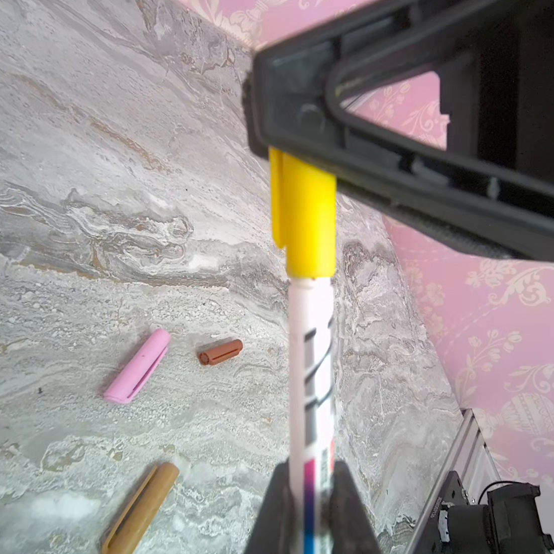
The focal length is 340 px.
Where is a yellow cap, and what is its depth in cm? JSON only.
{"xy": [302, 185], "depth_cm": 7.1}
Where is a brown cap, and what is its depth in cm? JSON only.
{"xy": [225, 350], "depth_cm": 29.6}
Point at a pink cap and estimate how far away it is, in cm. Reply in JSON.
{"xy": [138, 371], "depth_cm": 23.5}
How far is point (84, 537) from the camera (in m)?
0.192
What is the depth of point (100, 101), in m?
0.302
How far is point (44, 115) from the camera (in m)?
0.260
